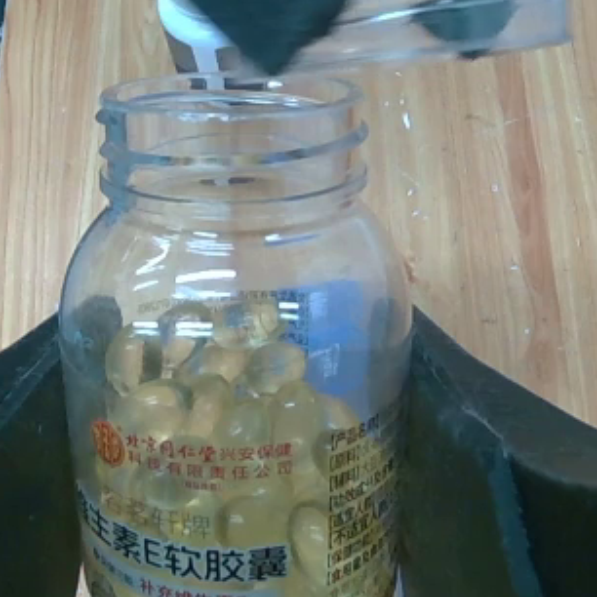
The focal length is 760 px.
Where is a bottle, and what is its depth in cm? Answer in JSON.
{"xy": [235, 311], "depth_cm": 8.9}
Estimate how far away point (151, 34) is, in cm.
40.0
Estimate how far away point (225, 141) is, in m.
0.086
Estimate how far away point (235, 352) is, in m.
0.089
